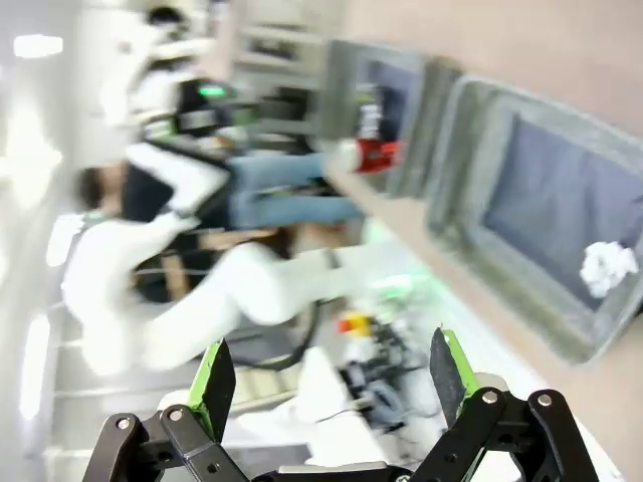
Question: Can you measure the paper ball seen at (608, 266) to the point at (393, 443)?
A) 83.7 cm B) 150.4 cm
Answer: A) 83.7 cm

Question: How far away from the viewer does the paper ball seen at (608, 266) sit?
A) 29.9 cm B) 21.3 cm
Answer: A) 29.9 cm

Question: What's the depth of the point at (359, 102) in this frame?
A) 69.1 cm B) 32.2 cm
Answer: A) 69.1 cm

Question: The point at (204, 29) — depth?
A) 206.8 cm B) 991.9 cm C) 94.4 cm D) 452.9 cm
Answer: A) 206.8 cm

